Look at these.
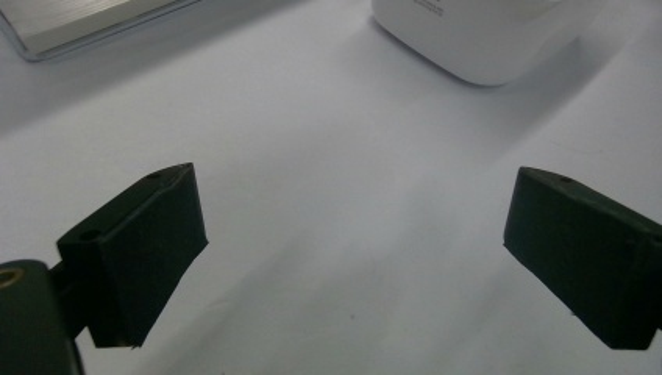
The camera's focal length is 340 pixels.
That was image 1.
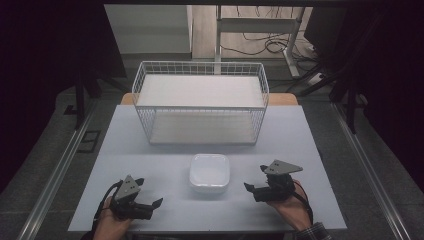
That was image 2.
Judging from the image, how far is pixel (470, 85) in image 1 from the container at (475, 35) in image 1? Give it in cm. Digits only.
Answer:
2.9
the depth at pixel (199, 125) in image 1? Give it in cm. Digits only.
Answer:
16.7
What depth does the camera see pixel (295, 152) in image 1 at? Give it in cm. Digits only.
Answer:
16.0
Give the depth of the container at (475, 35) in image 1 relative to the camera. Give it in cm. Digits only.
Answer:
16.8
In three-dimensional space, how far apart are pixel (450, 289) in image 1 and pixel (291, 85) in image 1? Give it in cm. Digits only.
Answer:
12.9
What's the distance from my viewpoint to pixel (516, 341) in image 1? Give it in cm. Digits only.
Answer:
11.7
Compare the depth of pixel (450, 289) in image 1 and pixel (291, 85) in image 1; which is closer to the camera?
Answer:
pixel (450, 289) in image 1
